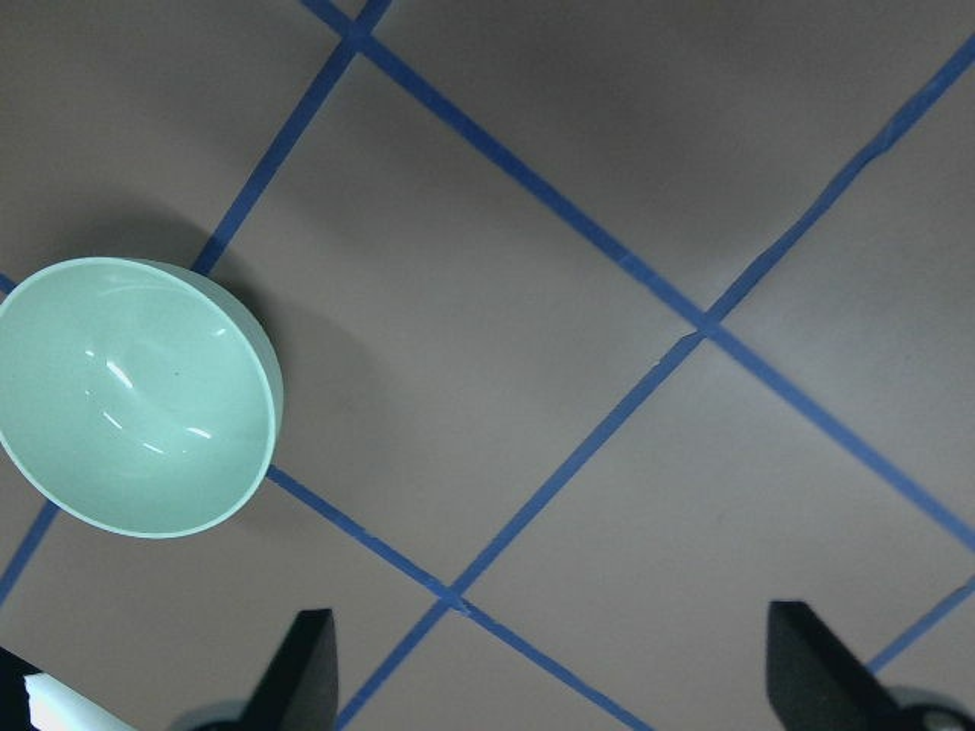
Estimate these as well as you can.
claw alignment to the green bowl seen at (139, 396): 21.7 centimeters left / 1.3 centimeters up.
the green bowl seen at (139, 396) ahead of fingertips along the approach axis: 24.8 centimeters.
